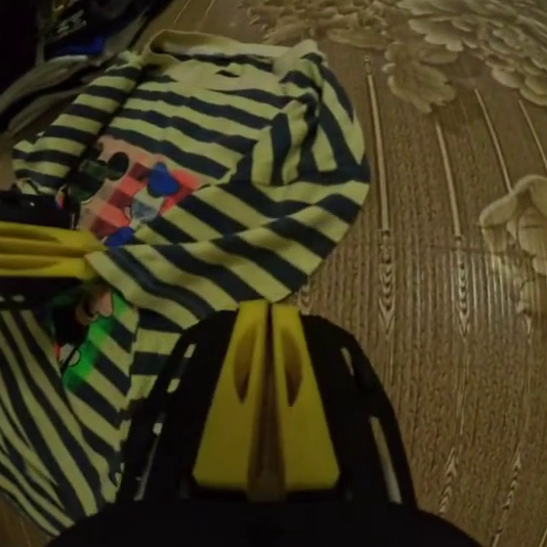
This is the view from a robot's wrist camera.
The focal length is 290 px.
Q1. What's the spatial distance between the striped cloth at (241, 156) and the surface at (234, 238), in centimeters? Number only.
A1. 11.5

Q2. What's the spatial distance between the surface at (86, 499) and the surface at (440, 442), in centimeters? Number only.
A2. 43.4

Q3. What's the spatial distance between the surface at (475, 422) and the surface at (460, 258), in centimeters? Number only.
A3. 15.9

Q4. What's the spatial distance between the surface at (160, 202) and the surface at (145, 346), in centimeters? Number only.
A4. 17.1

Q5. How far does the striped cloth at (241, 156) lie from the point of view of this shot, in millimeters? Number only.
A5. 328

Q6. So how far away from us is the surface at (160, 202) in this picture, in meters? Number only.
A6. 0.332

